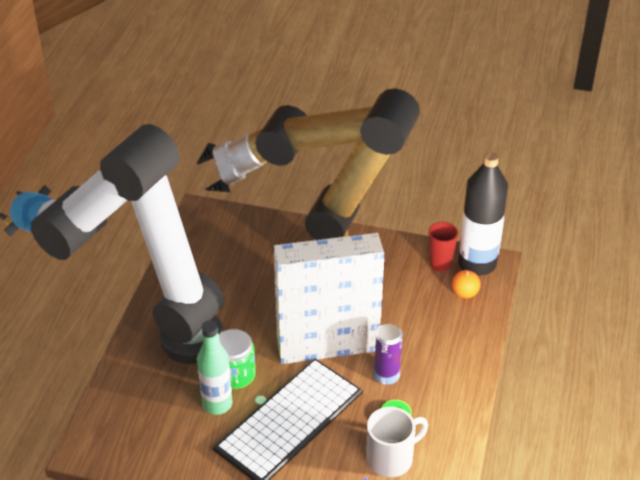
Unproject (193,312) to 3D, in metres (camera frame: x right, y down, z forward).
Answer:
(-0.254, 0.146, 2.366)

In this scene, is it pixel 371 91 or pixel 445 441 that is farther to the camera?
pixel 371 91

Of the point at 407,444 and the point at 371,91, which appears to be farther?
the point at 371,91

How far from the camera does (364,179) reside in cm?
237.6

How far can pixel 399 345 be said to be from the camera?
2.336 m

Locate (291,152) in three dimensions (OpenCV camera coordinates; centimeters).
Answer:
(-6.0, -18.3, 246.6)

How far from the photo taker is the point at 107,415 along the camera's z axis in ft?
7.722

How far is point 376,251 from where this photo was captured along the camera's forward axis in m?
2.276

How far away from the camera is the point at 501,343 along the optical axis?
2490 millimetres

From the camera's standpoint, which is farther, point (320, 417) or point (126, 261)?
point (126, 261)

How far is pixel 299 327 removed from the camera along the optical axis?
2.380 metres

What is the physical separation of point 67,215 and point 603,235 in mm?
1970

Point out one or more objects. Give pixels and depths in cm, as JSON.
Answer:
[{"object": "jar", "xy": [239, 356], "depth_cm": 233.6}, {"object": "mug", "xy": [391, 432], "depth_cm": 229.1}]

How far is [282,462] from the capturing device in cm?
225.5

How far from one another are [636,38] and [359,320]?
99.10 inches

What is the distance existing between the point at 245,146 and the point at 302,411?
580 mm

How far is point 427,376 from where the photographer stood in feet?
7.959

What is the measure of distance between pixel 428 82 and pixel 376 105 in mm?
2028
